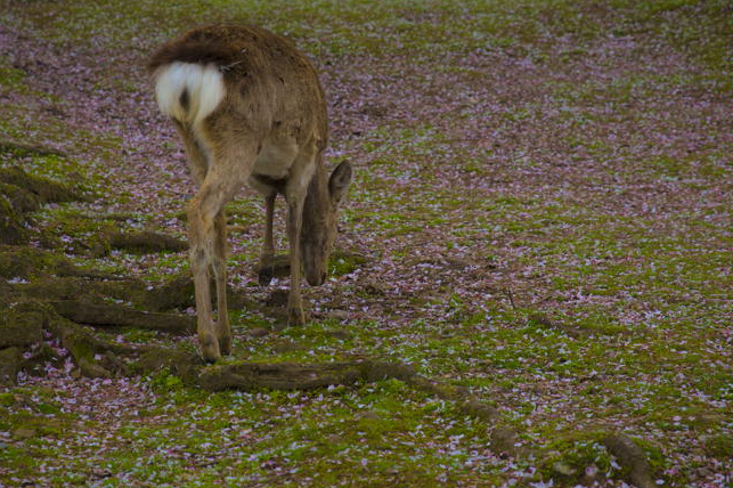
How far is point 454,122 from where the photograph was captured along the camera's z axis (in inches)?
586

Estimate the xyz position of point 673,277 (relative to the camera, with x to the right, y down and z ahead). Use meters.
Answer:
(3.15, 0.34, 8.20)

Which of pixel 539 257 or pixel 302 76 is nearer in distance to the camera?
pixel 302 76

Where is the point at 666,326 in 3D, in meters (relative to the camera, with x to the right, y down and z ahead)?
(2.62, 0.72, 6.96)

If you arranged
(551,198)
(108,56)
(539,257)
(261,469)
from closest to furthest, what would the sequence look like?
(261,469) < (539,257) < (551,198) < (108,56)

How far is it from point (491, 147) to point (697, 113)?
14.1 feet

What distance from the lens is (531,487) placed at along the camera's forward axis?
4.41 metres

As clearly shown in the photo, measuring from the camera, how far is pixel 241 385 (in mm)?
5588

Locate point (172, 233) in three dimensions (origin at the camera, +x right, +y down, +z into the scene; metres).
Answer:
(-2.34, -0.13, 9.32)

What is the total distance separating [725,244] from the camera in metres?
9.32

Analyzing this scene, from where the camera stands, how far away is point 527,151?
13.6m

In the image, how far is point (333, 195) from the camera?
316 inches

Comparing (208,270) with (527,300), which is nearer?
(208,270)

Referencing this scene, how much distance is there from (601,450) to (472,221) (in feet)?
19.0

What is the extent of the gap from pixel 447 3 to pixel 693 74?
23.8 feet

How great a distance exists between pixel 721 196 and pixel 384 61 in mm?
8568

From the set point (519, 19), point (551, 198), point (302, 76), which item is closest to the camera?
point (302, 76)

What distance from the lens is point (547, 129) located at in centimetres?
1448

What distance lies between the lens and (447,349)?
6.52 meters

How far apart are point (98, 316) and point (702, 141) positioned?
1109cm

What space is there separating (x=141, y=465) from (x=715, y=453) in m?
3.35

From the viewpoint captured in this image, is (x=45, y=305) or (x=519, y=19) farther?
(x=519, y=19)

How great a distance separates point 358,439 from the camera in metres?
4.85
